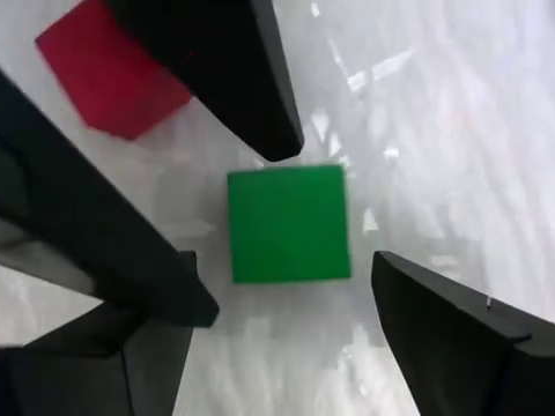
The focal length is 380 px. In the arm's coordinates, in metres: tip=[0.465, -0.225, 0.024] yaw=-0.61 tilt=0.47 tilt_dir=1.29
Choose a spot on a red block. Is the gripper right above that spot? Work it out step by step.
Red block: pixel (112, 74)
Spot straight below the gripper: (281, 272)
Offset right in the picture ≈ -0.047 m
Offset up in the picture ≈ 0.057 m
Picture right, in the arm's axes = (cos(yaw), sin(yaw)) = (cos(-0.61), sin(-0.61)) = (0.820, -0.573)
Picture up, in the arm's axes = (-sin(yaw), cos(yaw)) = (0.573, 0.820)
Move = offset right × picture right + offset up × picture up = -0.047 × (0.820, -0.573) + 0.057 × (0.573, 0.820) = (-0.006, 0.074) m
Goal = tip + move = (0.465, -0.225) + (-0.006, 0.074) = (0.459, -0.151) m
Length of the move = √((-0.006)² + 0.074²) = 0.074 m
Lined up (within 0.02 m)? 0.074 ≥ 0.02, so no
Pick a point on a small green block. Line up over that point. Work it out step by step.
Small green block: pixel (288, 223)
Spot straight below the gripper: (281, 272)
Offset right in the picture ≈ 0.002 m
Offset up in the picture ≈ 0.015 m
Picture right, in the arm's axes = (cos(yaw), sin(yaw)) = (cos(-0.61), sin(-0.61)) = (0.820, -0.573)
Picture up, in the arm's axes = (-sin(yaw), cos(yaw)) = (0.573, 0.820)
Move = offset right × picture right + offset up × picture up = 0.002 × (0.820, -0.573) + 0.015 × (0.573, 0.820) = (0.010, 0.011) m
Goal = tip + move = (0.465, -0.225) + (0.010, 0.011) = (0.475, -0.214) m
Length of the move = √(0.010² + 0.011²) = 0.015 m
Lined up to begin with (within 0.02 m)? 0.015 < 0.02, so yes
